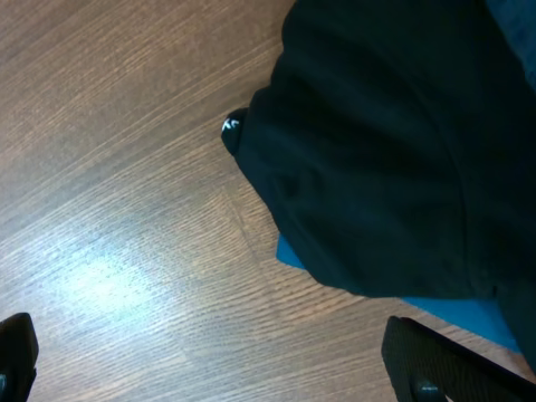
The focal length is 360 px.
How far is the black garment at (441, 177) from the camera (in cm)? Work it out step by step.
Actual size ≈ 14.0 cm
Opposite edges: (387, 296), (504, 42)
Size in pixels = √((504 - 387)² + (296 - 42)²) = 280 px
Depth = focal length × actual size / size in pixels = 360 × 14.0 / 280 = 18.0 cm
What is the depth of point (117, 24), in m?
0.267
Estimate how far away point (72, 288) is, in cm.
28.5
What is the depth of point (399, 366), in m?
0.088
